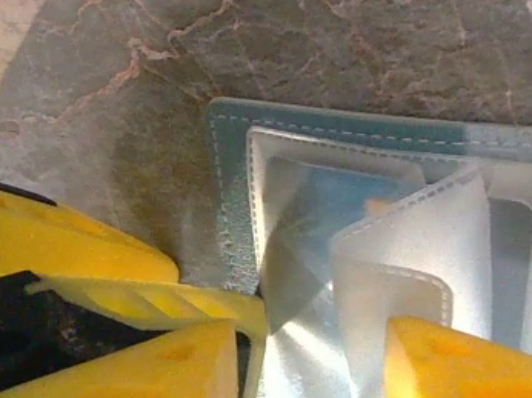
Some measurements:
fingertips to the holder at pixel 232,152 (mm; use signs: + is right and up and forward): -17, 5, 51
